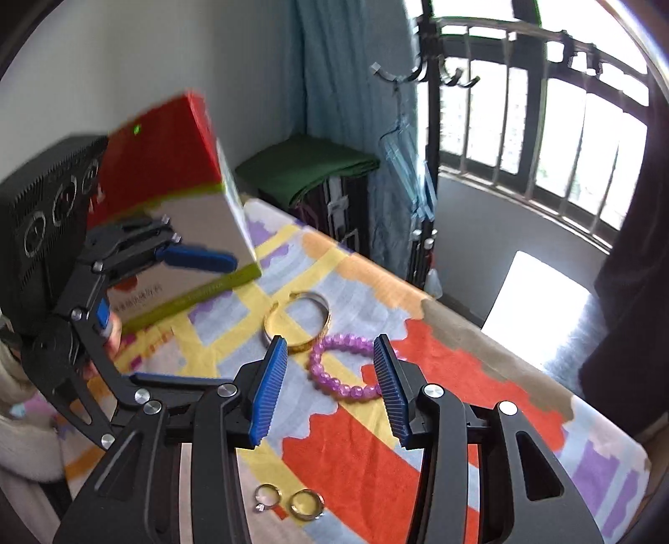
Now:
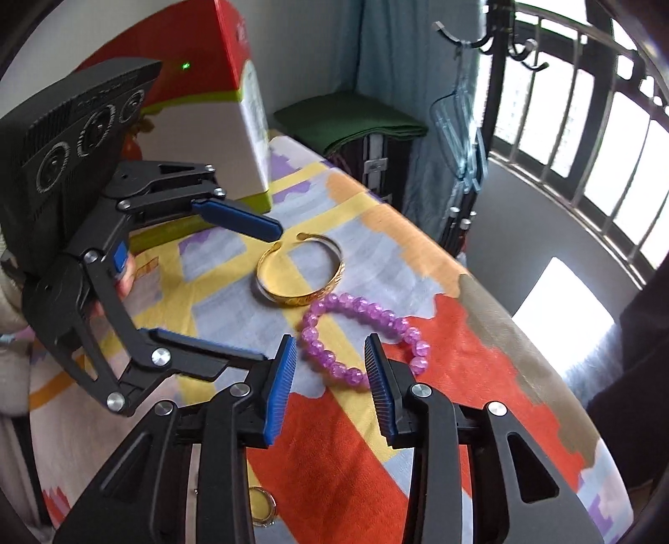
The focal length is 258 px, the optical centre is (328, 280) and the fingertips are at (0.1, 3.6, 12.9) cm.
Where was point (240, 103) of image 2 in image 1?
[224, 191]
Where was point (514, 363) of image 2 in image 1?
[477, 356]
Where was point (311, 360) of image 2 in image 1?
[323, 387]
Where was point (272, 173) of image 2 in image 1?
[253, 239]
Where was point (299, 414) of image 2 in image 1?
[323, 427]
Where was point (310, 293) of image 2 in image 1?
[311, 339]
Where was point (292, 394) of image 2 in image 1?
[315, 414]
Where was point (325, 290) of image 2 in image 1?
[321, 334]
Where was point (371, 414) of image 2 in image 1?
[376, 416]
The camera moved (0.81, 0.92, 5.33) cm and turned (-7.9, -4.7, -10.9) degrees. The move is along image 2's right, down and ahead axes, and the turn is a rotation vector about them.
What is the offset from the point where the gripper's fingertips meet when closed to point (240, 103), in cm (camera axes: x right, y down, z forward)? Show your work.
Match in image 1: (224, 191)
Lens distortion: too large to triangulate
Estimated depth ≈ 15.0 cm
Right of the camera ≈ -6.5 cm
Down from the camera ≈ -13.1 cm
From the fingertips = (right, down, depth) - fingertips = (-6.5, -13.1, 15.0) - (0.1, 3.6, 12.9) = (-6.6, -16.7, 2.1) cm
Between the fingers? no
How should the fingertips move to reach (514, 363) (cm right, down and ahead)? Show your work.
Match in image 1: (477, 356)
Lens distortion: too large to triangulate
Estimated depth ≈ 12.4 cm
Right of the camera ≈ 11.6 cm
Down from the camera ≈ 5.2 cm
From the fingertips = (right, down, depth) - fingertips = (11.6, 5.2, 12.4) - (0.1, 3.6, 12.9) = (11.5, 1.6, -0.5) cm
Between the fingers? no
